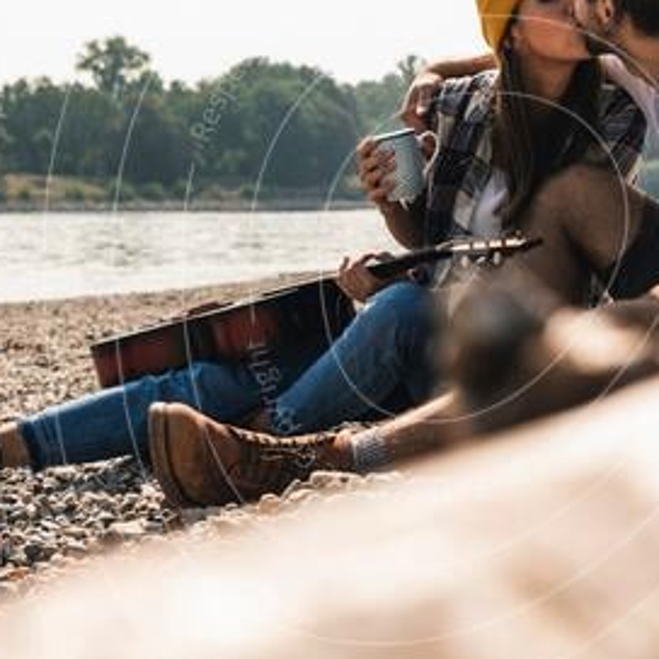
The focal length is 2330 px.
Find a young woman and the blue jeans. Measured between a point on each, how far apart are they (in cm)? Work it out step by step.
Young woman: pixel (393, 318), depth: about 441.8 cm
Blue jeans: pixel (238, 391), depth: about 459.3 cm
Gap across the image: about 34.4 cm
Depth gap = 459.3 - 441.8 = 17.5 cm
Straight-line distance = sqrt(gap across the image^2 + depth gap^2) = sqrt(34.4^2 + 17.5^2) = 38.6 cm
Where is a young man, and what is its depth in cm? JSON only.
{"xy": [623, 238], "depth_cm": 438.4}
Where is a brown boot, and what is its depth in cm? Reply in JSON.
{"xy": [228, 459], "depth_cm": 402.0}
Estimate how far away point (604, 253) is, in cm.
441.0
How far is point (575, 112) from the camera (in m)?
4.565
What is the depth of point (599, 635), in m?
1.829
